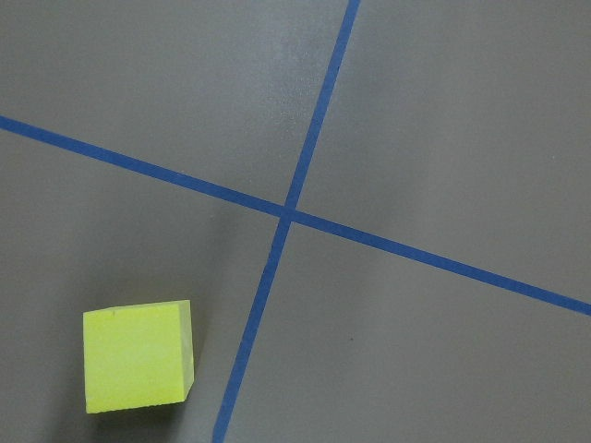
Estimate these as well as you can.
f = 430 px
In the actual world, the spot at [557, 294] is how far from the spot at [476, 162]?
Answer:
Around 137 millimetres, point to point.
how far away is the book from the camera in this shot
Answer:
This image doesn't seem to have a book in it.
